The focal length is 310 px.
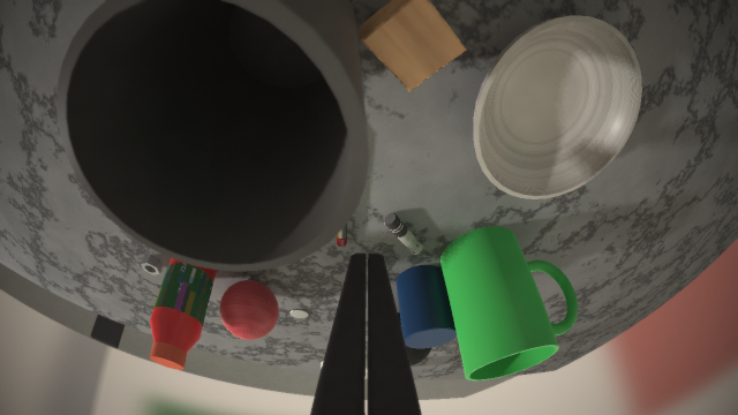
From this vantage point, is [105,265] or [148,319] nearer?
[105,265]

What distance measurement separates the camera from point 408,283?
0.263 metres

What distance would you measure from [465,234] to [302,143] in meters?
0.179

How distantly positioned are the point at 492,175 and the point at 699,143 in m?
0.274

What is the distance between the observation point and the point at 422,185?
205 millimetres

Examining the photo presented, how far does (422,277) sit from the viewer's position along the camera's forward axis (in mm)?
261

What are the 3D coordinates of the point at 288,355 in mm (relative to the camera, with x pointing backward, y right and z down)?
(-432, -125, 232)

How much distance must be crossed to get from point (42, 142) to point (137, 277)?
0.185 metres

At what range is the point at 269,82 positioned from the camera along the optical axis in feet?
0.474

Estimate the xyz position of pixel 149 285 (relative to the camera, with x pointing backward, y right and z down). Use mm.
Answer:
(-285, -254, 90)

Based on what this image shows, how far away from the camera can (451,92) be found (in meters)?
0.159

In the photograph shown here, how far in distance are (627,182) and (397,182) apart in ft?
0.723

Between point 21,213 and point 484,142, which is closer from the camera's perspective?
point 484,142

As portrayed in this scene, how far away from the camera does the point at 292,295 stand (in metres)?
0.298

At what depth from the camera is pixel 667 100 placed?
0.500 ft

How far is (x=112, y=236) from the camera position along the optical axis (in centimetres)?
22.6

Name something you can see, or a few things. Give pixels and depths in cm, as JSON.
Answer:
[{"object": "block", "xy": [411, 40], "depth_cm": 11.0}, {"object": "cylinder", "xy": [424, 307], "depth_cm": 24.0}, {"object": "ball", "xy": [249, 309], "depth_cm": 23.7}, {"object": "bottle", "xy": [180, 312], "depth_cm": 20.1}, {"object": "mug", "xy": [218, 125], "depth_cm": 10.4}, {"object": "bowl", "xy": [556, 107], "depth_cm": 16.0}]

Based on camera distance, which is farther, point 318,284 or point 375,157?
point 318,284
